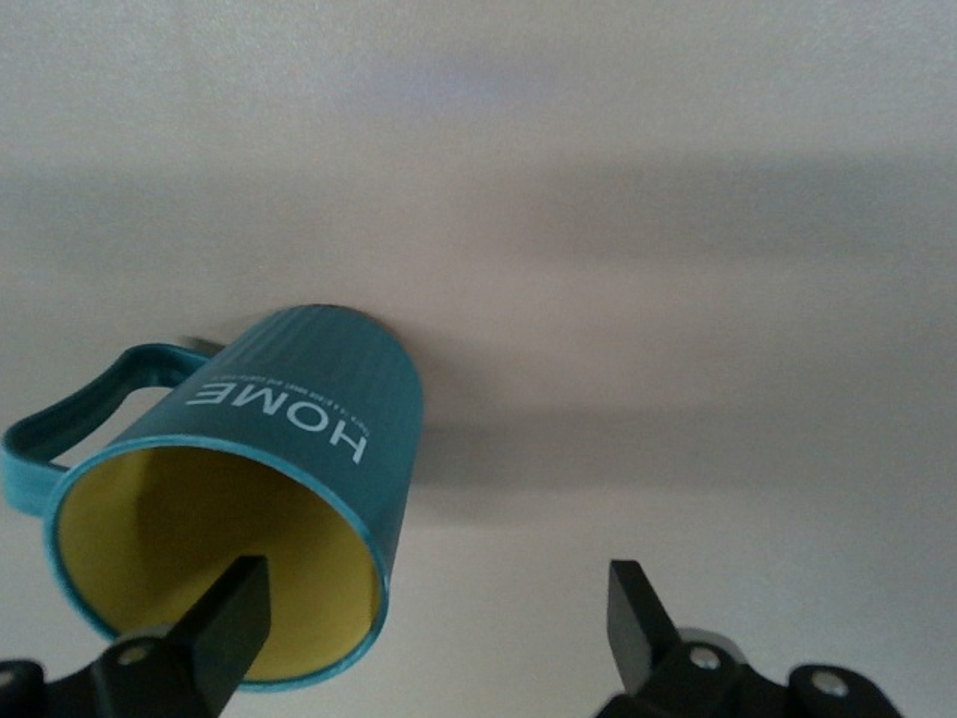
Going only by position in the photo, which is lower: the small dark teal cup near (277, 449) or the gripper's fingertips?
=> the gripper's fingertips
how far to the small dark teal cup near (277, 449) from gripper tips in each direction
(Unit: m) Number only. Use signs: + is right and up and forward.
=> -0.035, 0.044, -0.029
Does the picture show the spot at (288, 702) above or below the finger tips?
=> below
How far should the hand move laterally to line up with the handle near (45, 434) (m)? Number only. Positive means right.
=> -0.108
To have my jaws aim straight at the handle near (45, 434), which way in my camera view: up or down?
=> up
